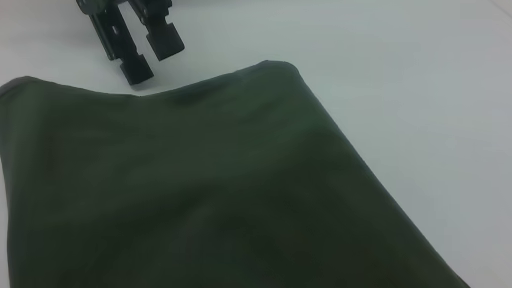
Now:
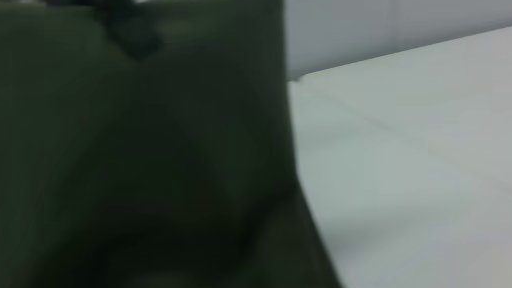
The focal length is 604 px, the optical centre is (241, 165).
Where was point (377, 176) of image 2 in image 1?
[479, 63]
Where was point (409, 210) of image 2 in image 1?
[507, 108]
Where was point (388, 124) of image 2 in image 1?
[505, 4]
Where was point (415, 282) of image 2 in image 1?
[496, 189]
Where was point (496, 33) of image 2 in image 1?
out of view
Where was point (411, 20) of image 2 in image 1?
out of view
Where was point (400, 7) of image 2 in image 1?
out of view
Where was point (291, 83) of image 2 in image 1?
out of view
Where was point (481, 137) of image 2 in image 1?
out of view
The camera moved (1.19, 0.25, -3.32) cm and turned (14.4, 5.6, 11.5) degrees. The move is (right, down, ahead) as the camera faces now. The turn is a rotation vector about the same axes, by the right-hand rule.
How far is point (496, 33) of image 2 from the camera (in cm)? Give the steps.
Same point in image 1: out of view, so can't triangulate
Estimated depth ≈ 99.5 cm
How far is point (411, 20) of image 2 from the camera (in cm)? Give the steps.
Same point in image 1: out of view, so can't triangulate
Estimated depth ≈ 95.6 cm
